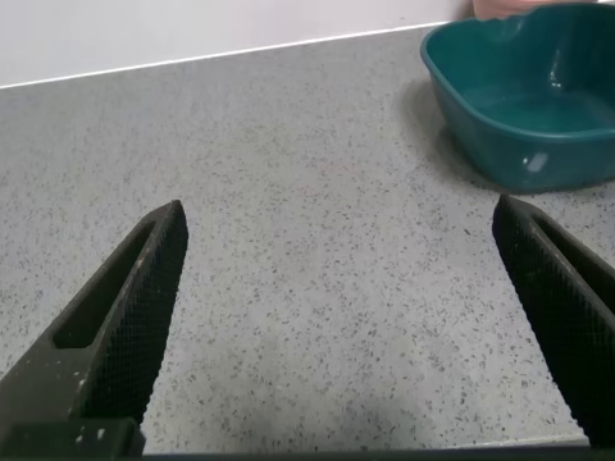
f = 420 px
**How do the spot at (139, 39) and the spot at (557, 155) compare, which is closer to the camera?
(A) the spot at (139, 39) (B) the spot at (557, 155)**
B

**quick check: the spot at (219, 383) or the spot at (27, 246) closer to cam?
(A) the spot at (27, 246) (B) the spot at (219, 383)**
B

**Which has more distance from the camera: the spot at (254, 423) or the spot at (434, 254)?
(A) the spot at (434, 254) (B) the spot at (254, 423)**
A

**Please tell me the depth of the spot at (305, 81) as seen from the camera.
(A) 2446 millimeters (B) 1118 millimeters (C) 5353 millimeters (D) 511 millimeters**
D

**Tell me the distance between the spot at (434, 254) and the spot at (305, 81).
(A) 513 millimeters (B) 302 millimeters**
B

